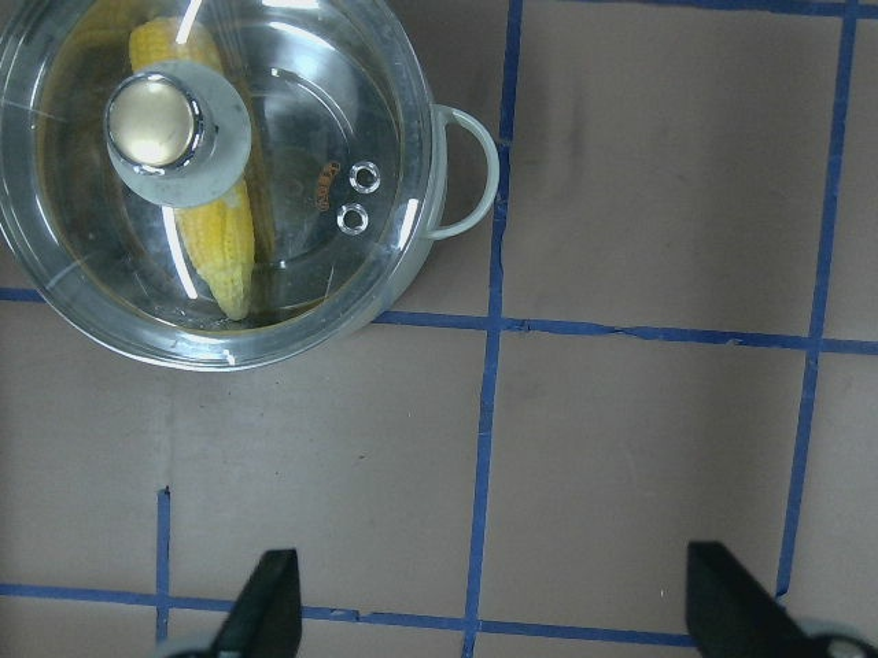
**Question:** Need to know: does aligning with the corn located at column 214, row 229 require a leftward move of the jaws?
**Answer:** Yes

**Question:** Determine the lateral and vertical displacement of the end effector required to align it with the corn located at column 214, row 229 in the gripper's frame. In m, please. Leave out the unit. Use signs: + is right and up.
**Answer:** (-0.149, 0.097)

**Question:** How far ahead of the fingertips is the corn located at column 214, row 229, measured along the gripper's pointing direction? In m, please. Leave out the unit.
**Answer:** 0.230

